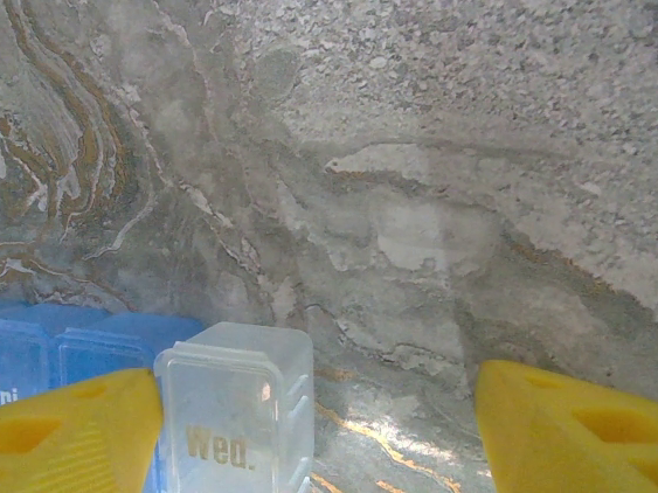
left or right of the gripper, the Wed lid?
Left, that's it.
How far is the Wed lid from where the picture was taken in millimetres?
The Wed lid sits about 91 mm away.
